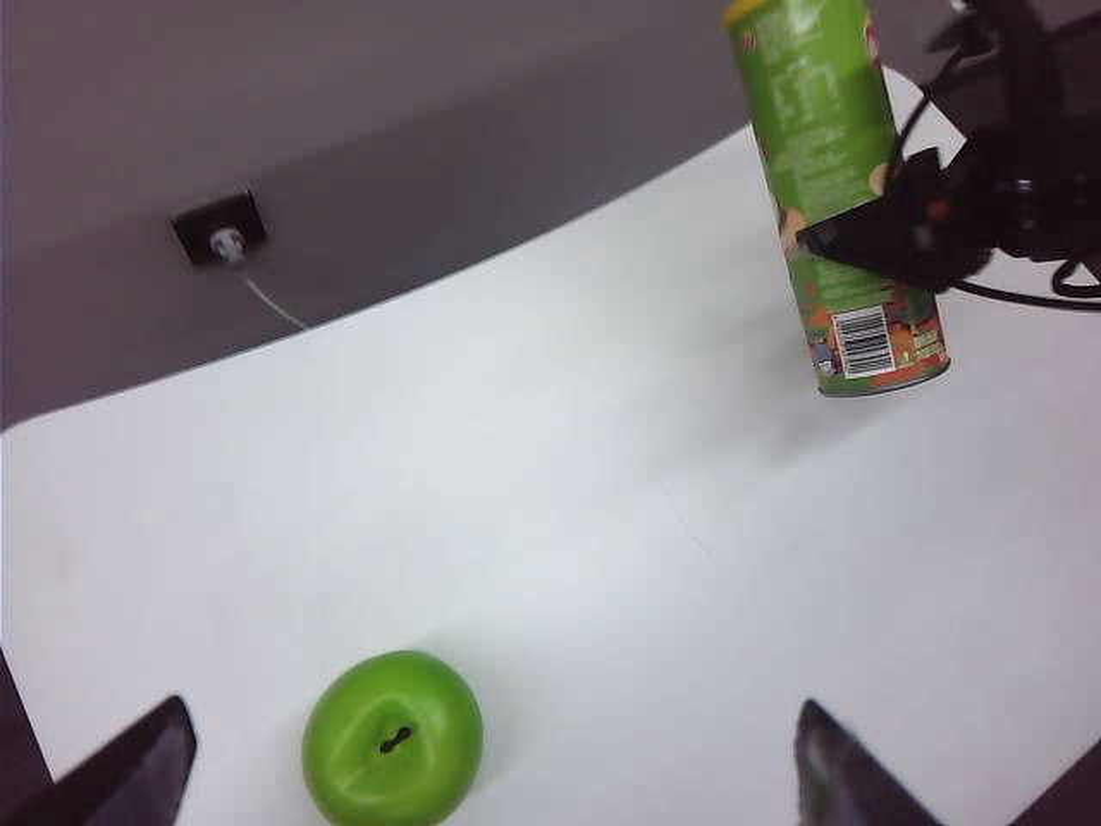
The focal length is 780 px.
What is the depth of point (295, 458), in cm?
45.3
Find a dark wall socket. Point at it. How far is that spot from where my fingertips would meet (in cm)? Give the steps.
Where the fingertips would meet: at (488, 728), depth ≈ 9.5 cm
Dark wall socket: at (219, 224), depth ≈ 87.6 cm
Ahead = object depth − fingertip depth = 87.6 − 9.5 = 78.1 cm
Right of the fingertips ≈ -37.7 cm
Down from the fingertips ≈ -25.1 cm
Total distance = √(ahead² + right² + down²) = √(78.1² + (-37.7)² + (-25.1)²) = 90.3 cm
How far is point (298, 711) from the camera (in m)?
0.399
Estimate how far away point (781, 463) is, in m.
0.489
